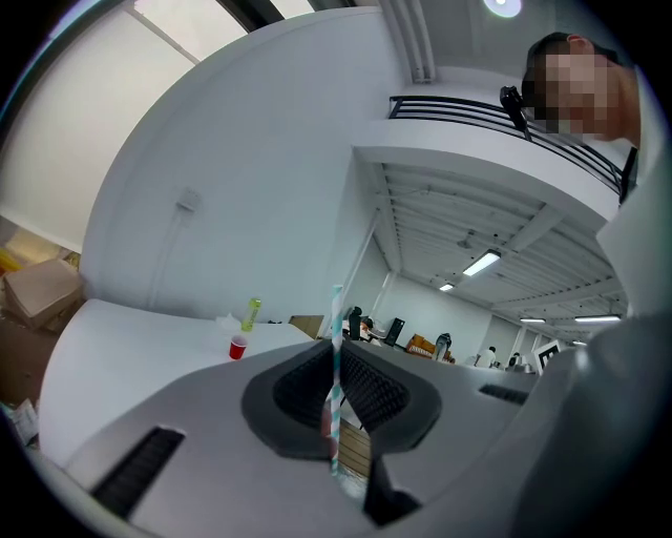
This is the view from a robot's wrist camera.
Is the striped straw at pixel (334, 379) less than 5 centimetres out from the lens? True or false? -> False
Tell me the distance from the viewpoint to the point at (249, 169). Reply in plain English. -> Measured from the camera, the point at (249, 169) is 65.2 centimetres away.
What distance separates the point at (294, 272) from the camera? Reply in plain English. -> The distance between the camera and the point at (294, 272) comes out to 121.4 centimetres.
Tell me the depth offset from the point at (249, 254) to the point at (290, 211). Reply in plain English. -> The extra depth of the point at (290, 211) over the point at (249, 254) is 13.8 centimetres.
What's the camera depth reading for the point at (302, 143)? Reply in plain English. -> The z-distance from the camera to the point at (302, 143) is 83.0 centimetres.
